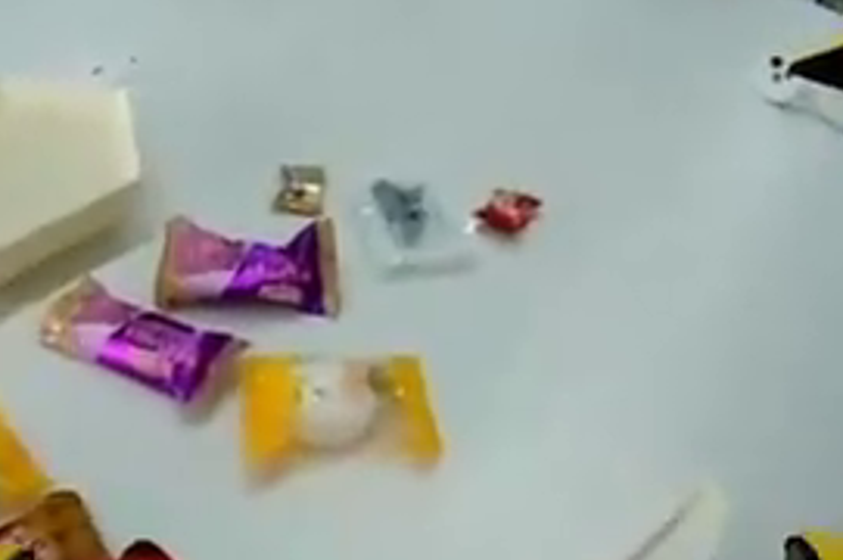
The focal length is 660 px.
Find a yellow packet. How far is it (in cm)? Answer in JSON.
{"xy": [309, 406], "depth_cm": 22.5}
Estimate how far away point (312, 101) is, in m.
0.465
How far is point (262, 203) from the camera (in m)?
0.353
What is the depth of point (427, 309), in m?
0.301
